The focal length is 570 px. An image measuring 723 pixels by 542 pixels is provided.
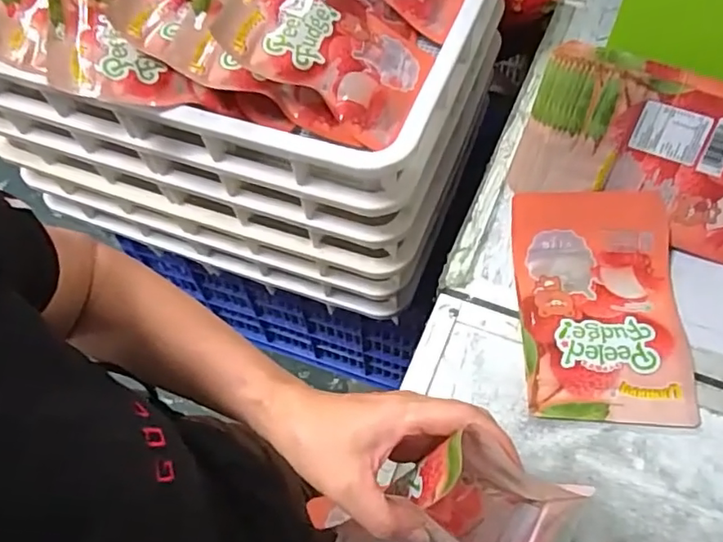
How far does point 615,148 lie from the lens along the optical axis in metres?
0.60

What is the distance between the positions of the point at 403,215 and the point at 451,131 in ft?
0.55

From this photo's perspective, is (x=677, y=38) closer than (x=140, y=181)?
No

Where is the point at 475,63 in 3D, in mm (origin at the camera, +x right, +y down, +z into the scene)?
(153, -279, 763)

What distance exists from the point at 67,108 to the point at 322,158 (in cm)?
34.0

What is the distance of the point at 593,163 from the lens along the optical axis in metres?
0.60

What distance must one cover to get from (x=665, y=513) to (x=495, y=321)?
22.7cm

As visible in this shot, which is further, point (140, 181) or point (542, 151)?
point (140, 181)

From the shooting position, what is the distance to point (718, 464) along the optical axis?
0.50 metres

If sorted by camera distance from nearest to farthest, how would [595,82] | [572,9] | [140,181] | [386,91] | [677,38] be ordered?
1. [595,82]
2. [386,91]
3. [140,181]
4. [572,9]
5. [677,38]

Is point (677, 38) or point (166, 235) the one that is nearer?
point (166, 235)

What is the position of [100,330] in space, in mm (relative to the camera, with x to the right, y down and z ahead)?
(-189, 43, 421)

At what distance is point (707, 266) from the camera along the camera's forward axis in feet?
1.98

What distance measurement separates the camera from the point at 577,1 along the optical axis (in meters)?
0.85

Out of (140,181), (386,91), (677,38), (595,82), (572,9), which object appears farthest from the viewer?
(677,38)

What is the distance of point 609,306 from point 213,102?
0.47 m

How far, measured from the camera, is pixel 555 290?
59.8cm

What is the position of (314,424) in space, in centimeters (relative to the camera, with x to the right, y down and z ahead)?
(-2.9, 9.6, 35.6)

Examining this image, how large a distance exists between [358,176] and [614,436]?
0.35m

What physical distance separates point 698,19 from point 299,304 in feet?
2.73

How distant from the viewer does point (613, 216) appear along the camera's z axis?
615mm

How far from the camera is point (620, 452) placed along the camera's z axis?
0.51 m

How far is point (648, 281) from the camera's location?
1.973ft
